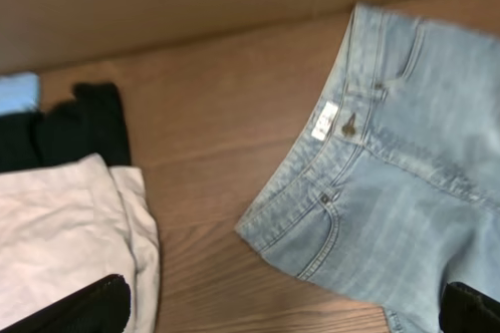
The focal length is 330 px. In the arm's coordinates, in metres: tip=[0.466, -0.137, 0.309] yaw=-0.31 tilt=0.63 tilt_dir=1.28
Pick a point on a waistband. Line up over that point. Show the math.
Waistband: pixel (300, 186)
Going straight down, the gripper lands at: (289, 250)
Offset right in the picture ~ 0.013 m
Offset up in the picture ~ 0.081 m
Picture right, in the arm's axes = (cos(yaw), sin(yaw)) = (cos(-0.31), sin(-0.31)) = (0.952, -0.305)
Picture up, in the arm's axes = (-sin(yaw), cos(yaw)) = (0.305, 0.952)
Move = offset right * picture right + offset up * picture up = 0.013 * (0.952, -0.305) + 0.081 * (0.305, 0.952) = (0.037, 0.073) m
Target = tip + move = (0.466, -0.137) + (0.037, 0.073) = (0.503, -0.064) m
Distance to move = sqrt(0.037**2 + 0.073**2) = 0.082 m
Lined up to begin with (within 0.02 m)? 0.082 >= 0.02, so no
